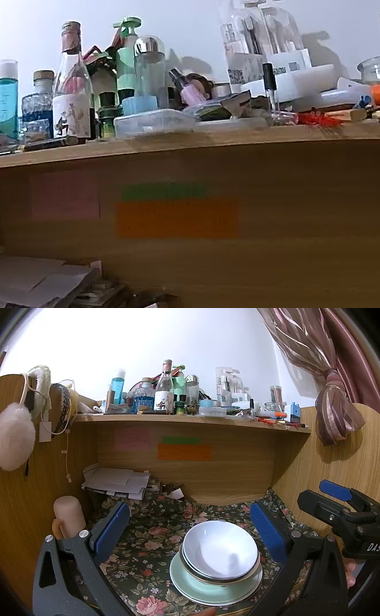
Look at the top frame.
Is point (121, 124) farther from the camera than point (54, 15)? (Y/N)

N.

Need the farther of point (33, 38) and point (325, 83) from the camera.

Point (33, 38).

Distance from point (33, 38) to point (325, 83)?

0.556 m.

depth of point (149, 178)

0.576 m.

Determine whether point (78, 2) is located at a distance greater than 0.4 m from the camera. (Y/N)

Y.

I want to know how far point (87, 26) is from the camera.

0.626 m.

